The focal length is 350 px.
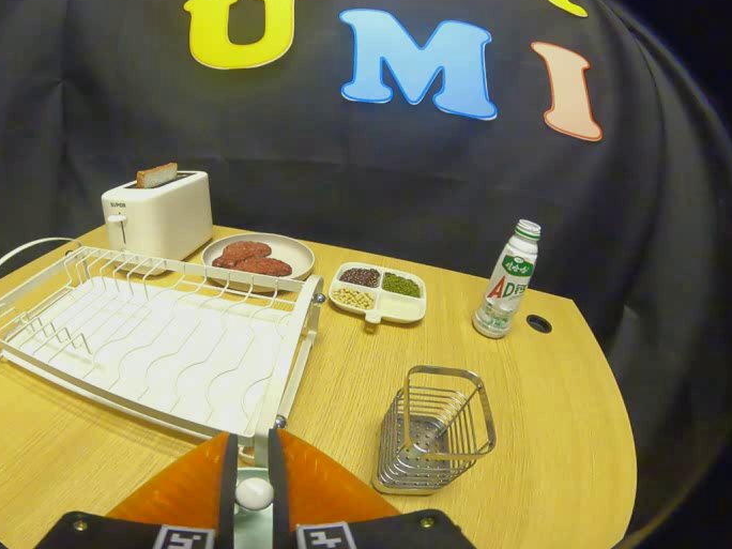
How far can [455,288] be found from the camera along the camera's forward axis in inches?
26.32

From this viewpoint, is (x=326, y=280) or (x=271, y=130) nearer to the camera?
(x=326, y=280)

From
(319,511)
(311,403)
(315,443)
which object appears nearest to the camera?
(319,511)

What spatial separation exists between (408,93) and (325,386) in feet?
2.266

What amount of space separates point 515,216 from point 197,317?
0.723 meters

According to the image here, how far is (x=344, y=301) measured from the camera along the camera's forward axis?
52.7cm

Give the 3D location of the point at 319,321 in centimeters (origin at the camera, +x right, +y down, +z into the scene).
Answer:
(-6.5, 7.6, 49.1)

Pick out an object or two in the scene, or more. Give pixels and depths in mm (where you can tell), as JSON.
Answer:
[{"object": "bottle", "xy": [507, 280], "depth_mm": 484}, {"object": "small white rounded knob", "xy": [254, 493]}, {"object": "divided tray", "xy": [378, 292], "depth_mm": 563}, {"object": "round dish", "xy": [216, 242]}, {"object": "counter", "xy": [11, 433], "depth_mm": 173}, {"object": "white wire dish rack", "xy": [299, 348]}]

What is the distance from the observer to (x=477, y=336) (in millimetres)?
523

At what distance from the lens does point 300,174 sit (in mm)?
781

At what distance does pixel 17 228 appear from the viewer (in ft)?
1.993

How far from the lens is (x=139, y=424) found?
25.3 cm

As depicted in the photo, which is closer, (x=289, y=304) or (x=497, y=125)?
(x=289, y=304)

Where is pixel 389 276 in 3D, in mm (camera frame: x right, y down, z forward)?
(42, 4, 628)

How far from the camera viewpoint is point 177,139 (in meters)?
0.734

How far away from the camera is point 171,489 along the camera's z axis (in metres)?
0.074

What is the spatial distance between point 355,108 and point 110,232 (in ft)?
1.913

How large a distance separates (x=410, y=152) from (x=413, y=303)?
409 millimetres
